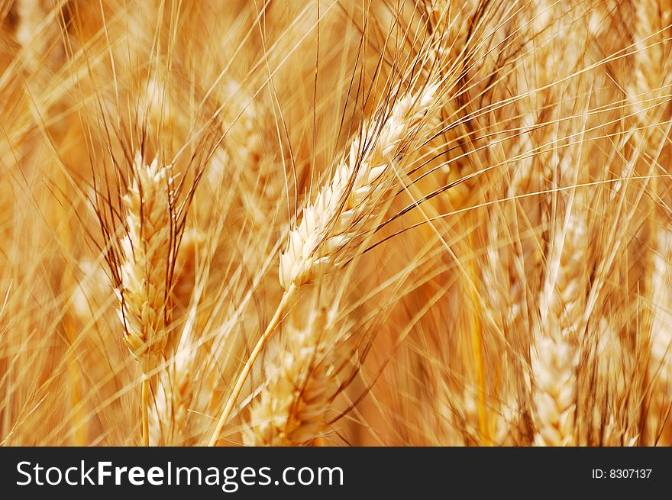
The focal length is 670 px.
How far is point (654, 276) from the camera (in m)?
0.26
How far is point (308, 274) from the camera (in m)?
0.20
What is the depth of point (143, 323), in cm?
20.2
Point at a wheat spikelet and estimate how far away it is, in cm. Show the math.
Location: (146, 260)
Endpoints: (146, 369), (155, 159)
Size in the image = sqrt((155 - 146)^2 + (369 - 159)^2) = 210 px
Physical size ≈ 6.3 cm
Distance = focal length * physical size / size in the image = 670 * 6.3 / 210 = 20.1 cm
